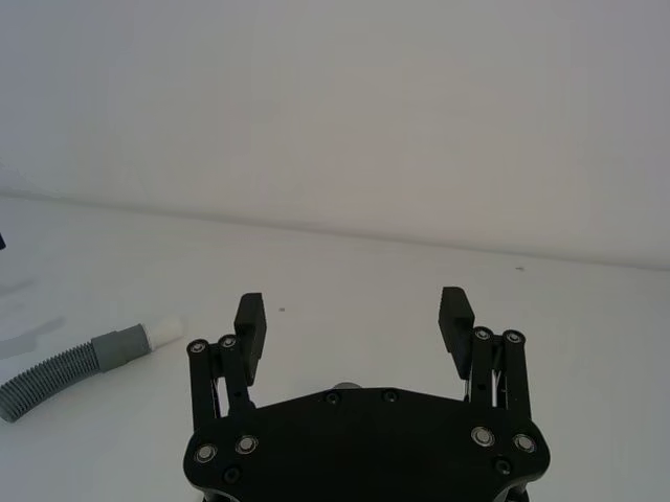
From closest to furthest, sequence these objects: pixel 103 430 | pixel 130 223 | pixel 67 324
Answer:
pixel 103 430
pixel 67 324
pixel 130 223

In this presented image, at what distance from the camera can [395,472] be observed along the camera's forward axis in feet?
0.322

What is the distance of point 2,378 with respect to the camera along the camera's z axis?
0.967 ft

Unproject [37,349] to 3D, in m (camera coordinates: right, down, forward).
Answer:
(-0.235, 0.078, 0.319)

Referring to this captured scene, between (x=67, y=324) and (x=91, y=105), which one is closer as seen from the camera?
(x=67, y=324)

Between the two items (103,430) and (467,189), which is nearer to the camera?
(103,430)

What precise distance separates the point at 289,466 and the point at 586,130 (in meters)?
0.396

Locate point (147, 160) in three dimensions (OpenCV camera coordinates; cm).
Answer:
(-22.7, -10.8, 49.0)

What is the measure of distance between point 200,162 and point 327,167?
0.497 ft

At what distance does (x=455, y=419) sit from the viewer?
4.33 inches

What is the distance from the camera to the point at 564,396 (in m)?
0.293

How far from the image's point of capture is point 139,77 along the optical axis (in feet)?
1.427

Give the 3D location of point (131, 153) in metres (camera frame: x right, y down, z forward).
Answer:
(-0.245, -0.117, 0.487)

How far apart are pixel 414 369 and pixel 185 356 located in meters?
0.175

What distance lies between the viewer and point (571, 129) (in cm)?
37.3

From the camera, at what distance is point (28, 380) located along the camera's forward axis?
0.271m

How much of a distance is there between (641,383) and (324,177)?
0.335 metres

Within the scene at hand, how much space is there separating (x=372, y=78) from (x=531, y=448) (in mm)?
352

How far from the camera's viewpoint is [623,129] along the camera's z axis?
1.196 feet

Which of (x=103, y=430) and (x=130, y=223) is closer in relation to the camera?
(x=103, y=430)

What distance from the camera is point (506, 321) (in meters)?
0.359

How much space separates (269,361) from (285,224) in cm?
21.6

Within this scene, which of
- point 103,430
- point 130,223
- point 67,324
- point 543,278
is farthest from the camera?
point 130,223
